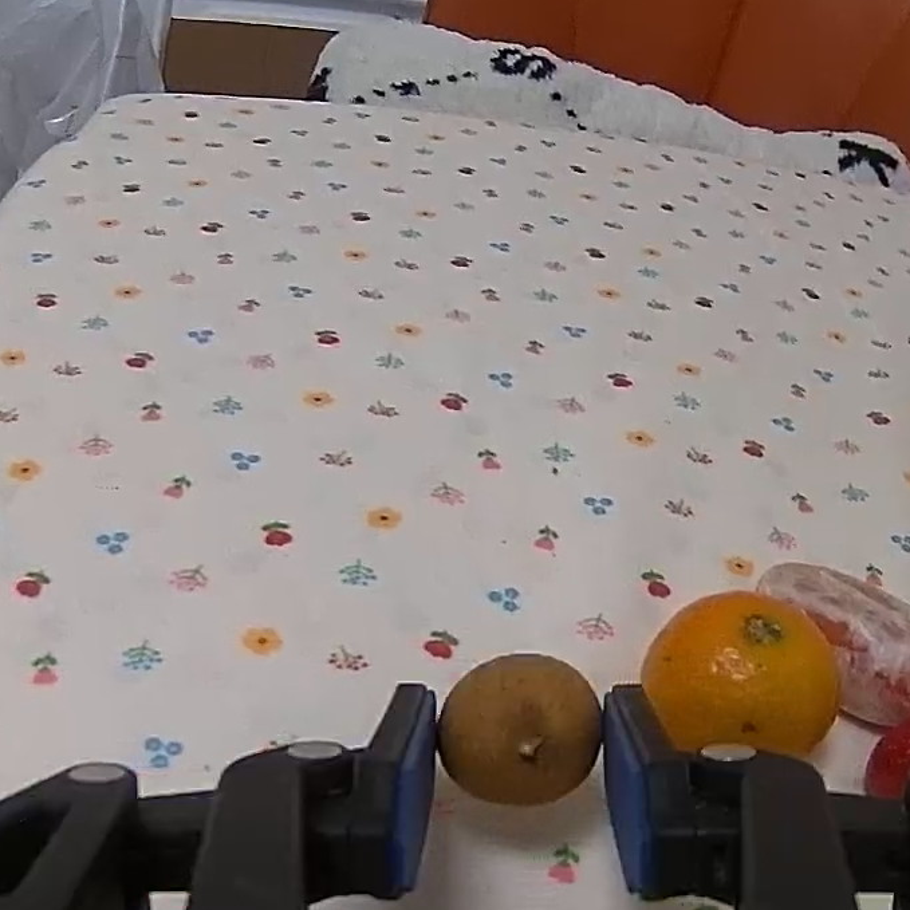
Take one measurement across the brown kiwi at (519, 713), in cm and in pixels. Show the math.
Actual size ≈ 2.3 cm
Edge pixels: (519, 654), (519, 804)
Size in pixels = 804 - 654 = 150 px
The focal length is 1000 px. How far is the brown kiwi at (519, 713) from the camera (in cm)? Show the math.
Distance from the camera = focal length * actual size / size in pixels = 1000 * 2.3 / 150 = 15.3 cm
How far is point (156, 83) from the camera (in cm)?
141.3
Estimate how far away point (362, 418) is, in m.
0.260
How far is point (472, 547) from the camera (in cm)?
23.1
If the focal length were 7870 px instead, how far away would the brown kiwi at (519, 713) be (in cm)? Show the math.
Distance from the camera = focal length * actual size / size in pixels = 7870 * 2.3 / 150 = 120.7 cm
